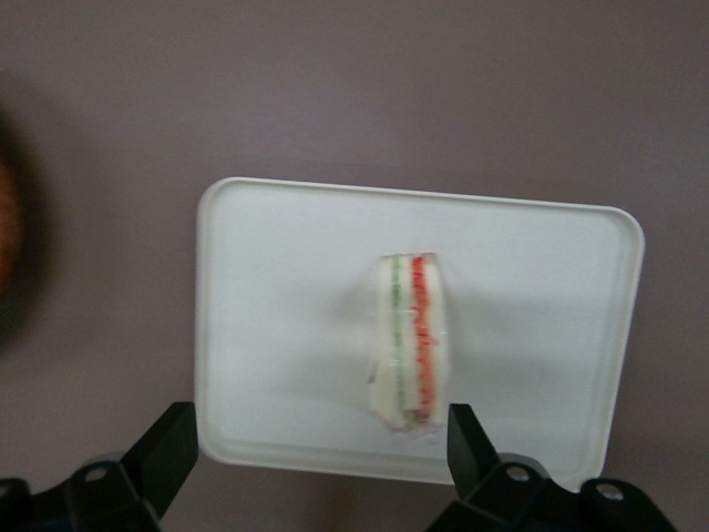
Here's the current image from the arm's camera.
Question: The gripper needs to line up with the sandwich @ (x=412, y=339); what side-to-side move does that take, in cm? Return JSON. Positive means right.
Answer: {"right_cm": 5.4}

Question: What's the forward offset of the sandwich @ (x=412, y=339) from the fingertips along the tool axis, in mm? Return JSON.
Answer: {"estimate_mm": 155}

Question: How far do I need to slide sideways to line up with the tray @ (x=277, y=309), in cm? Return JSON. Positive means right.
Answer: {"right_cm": -5.9}

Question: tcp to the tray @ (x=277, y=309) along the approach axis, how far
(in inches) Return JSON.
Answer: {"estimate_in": 8.9}

